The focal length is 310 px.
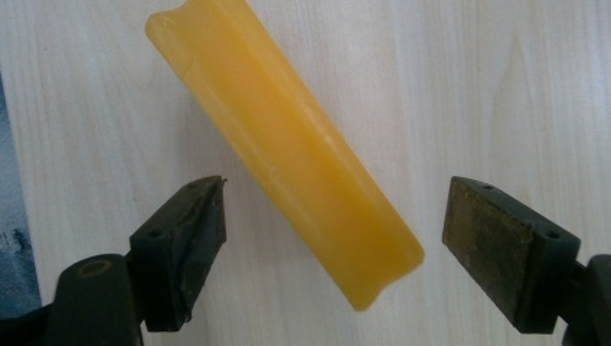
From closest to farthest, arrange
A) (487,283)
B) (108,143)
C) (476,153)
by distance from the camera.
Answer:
(487,283)
(108,143)
(476,153)

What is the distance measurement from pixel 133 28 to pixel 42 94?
51mm

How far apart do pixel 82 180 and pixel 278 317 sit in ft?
0.386

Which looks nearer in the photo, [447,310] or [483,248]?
[483,248]

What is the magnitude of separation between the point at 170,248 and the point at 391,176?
124mm

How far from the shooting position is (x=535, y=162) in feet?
0.569

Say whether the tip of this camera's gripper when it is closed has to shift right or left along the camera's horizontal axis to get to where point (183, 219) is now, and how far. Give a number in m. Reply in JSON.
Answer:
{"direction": "left", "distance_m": 0.037}

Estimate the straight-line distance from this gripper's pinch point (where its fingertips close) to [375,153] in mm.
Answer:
60

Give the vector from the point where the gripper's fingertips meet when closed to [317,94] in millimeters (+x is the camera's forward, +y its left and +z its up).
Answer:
(44, 2, 46)

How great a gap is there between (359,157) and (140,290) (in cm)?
11.9

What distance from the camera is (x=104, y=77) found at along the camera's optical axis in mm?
145

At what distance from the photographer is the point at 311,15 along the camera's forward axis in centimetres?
15.3

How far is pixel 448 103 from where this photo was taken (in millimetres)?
165

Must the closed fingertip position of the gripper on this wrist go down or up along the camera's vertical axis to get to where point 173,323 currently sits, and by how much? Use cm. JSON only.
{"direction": "down", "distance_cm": 2.6}

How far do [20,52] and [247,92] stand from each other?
122mm

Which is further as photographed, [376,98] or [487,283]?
[376,98]

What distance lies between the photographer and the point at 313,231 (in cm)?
10.0

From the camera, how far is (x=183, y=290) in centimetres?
6.9

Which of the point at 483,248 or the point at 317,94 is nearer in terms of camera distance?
the point at 483,248

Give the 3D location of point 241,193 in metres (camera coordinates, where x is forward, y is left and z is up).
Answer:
(0.156, 0.032, -0.011)

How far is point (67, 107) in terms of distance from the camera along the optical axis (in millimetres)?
144

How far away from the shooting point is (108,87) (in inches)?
5.72

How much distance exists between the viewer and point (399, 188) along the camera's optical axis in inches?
6.52

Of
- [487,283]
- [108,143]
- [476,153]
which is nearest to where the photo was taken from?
[487,283]

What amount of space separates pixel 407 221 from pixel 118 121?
0.152 m

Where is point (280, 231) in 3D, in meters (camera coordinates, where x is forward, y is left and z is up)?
(0.160, 0.013, -0.030)

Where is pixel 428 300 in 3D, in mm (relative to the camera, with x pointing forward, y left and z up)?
(173, -69, -71)
